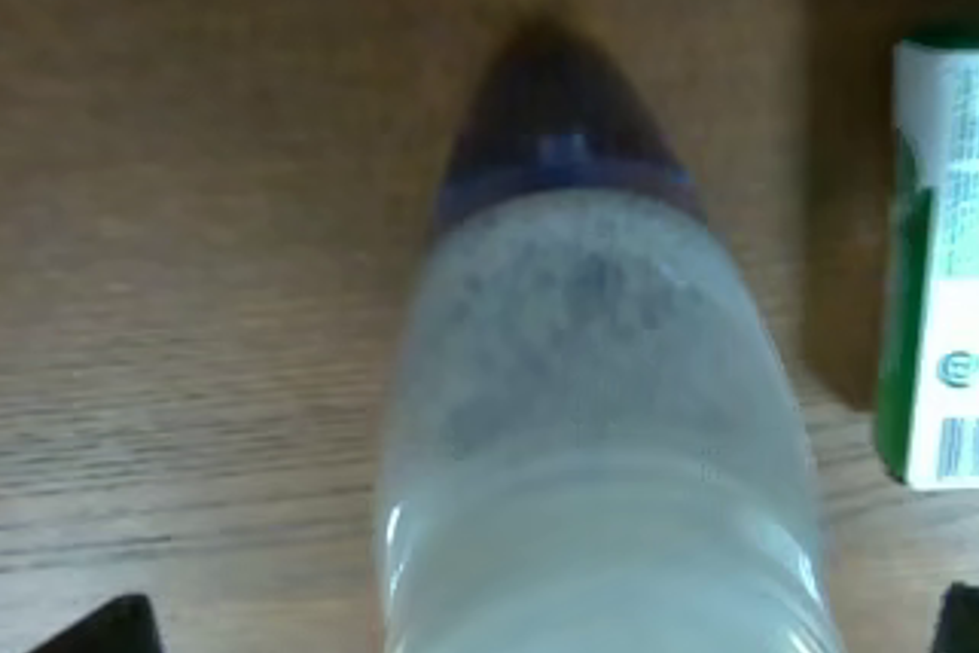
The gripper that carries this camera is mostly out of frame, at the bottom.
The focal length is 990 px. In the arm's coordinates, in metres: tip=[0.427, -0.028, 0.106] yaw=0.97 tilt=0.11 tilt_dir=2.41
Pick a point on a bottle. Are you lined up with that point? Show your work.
Bottle: at (608, 477)
Spot straight below the gripper: (555, 646)
Offset right in the picture ≈ 0.005 m
Offset up in the picture ≈ 0.018 m
Picture right, in the arm's axes = (cos(yaw), sin(yaw)) = (cos(0.97), sin(0.97)) = (0.565, 0.825)
Picture up, in the arm's axes = (-sin(yaw), cos(yaw)) = (-0.825, 0.565)
Move = offset right × picture right + offset up × picture up = 0.005 × (0.565, 0.825) + 0.018 × (-0.825, 0.565) = (-0.012, 0.014) m
Target = tip + move = (0.427, -0.028) + (-0.012, 0.014) = (0.415, -0.014) m
Distance to move = √((-0.012)² + 0.014²) = 0.018 m
Lined up (within 0.02 m)? 0.018 < 0.02, so yes
